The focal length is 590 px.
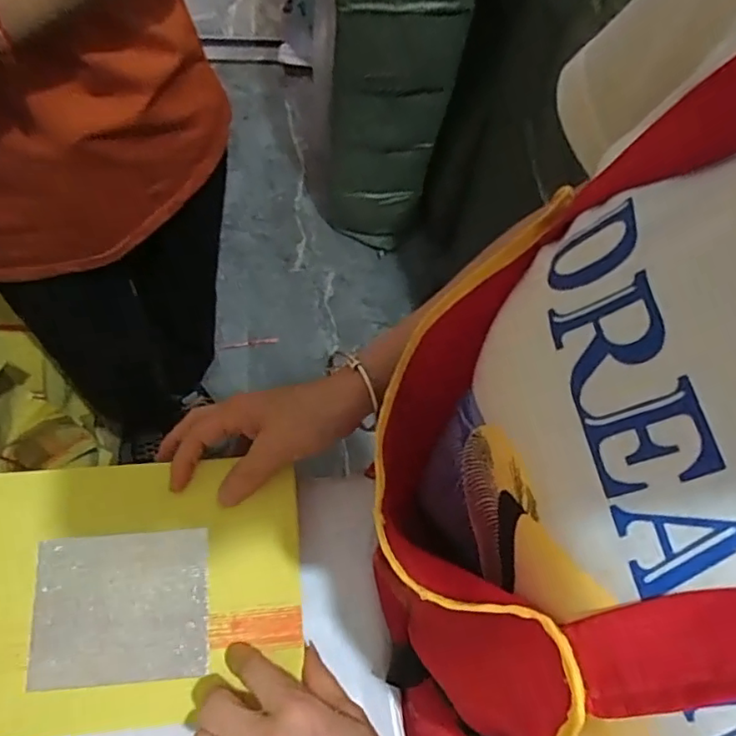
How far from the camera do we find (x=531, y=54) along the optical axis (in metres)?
1.075

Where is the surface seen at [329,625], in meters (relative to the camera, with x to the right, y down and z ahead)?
(-0.027, 0.175, 0.380)

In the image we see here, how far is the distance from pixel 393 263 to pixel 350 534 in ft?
4.378

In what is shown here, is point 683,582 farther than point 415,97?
No

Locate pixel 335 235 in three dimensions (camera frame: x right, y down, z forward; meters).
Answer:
(-0.101, -0.381, 1.772)

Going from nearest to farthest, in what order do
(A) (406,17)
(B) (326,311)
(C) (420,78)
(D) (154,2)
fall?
(D) (154,2) < (A) (406,17) < (C) (420,78) < (B) (326,311)

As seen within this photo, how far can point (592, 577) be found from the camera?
0.520 ft

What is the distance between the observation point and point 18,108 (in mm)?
496

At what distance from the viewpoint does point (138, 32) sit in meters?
0.581

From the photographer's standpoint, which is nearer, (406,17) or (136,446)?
(406,17)

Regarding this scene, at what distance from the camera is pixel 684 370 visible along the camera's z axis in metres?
0.157

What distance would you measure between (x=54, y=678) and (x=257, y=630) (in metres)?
0.120

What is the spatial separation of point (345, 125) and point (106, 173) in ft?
2.774

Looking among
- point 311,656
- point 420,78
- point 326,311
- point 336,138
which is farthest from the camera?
point 326,311

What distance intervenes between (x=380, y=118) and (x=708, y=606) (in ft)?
4.440

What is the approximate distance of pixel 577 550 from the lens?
16.3 cm

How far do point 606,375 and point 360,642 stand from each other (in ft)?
0.941

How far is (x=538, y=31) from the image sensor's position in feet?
3.431

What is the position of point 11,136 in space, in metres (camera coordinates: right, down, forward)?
(-0.313, -0.200, 0.521)

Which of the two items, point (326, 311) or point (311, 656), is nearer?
point (311, 656)

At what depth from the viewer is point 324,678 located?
0.317 metres

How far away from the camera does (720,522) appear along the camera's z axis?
0.144 m

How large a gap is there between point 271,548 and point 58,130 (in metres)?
0.441
